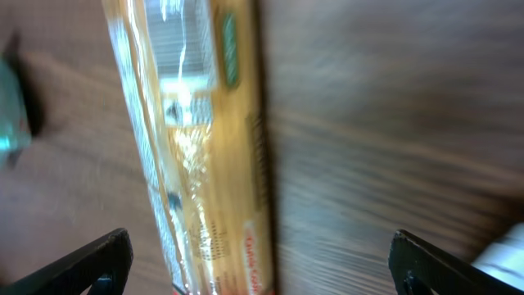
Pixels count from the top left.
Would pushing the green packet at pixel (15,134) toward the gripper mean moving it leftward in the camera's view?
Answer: no
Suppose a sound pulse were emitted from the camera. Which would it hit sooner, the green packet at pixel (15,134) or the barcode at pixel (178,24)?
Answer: the barcode
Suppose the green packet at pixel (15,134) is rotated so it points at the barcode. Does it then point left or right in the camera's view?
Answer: right
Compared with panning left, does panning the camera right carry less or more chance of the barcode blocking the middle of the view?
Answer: less
